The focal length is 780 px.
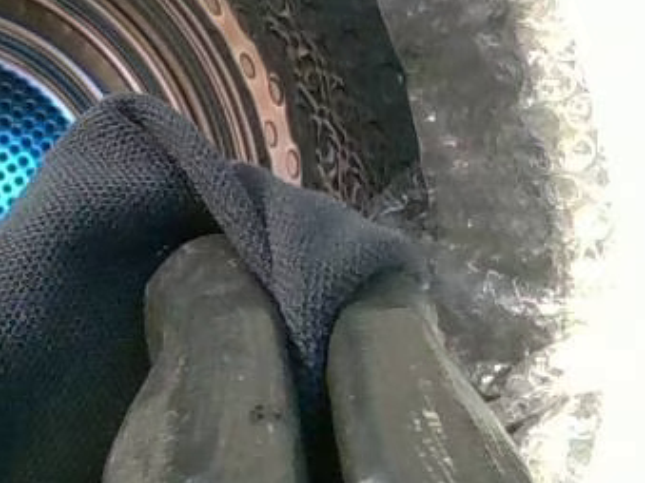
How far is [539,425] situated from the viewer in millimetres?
198

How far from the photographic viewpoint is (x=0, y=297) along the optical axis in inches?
3.24

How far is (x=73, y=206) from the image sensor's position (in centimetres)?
8.9

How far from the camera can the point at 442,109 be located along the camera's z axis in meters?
0.23

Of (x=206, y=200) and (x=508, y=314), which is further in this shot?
(x=508, y=314)

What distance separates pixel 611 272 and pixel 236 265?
0.13 metres

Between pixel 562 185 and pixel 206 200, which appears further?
pixel 562 185

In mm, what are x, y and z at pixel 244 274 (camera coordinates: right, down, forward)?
(-8, 4, 81)

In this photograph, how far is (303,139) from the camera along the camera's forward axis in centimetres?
62.4

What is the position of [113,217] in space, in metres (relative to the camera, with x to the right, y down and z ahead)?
(-0.025, -0.003, 0.090)

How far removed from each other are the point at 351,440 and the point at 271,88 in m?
0.60

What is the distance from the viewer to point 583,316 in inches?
7.55

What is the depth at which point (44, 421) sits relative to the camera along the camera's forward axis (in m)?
0.09

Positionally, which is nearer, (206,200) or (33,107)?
(206,200)

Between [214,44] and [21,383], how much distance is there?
23.25 inches

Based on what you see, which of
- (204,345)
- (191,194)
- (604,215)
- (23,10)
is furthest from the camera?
(23,10)

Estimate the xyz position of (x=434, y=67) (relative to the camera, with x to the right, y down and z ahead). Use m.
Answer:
(0.032, -0.051, 0.231)

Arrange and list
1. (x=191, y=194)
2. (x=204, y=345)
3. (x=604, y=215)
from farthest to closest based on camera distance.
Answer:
(x=604, y=215) → (x=191, y=194) → (x=204, y=345)

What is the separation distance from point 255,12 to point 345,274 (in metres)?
0.57

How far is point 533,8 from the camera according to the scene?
0.626ft

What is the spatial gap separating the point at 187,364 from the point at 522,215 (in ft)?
0.49

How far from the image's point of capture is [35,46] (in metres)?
0.65
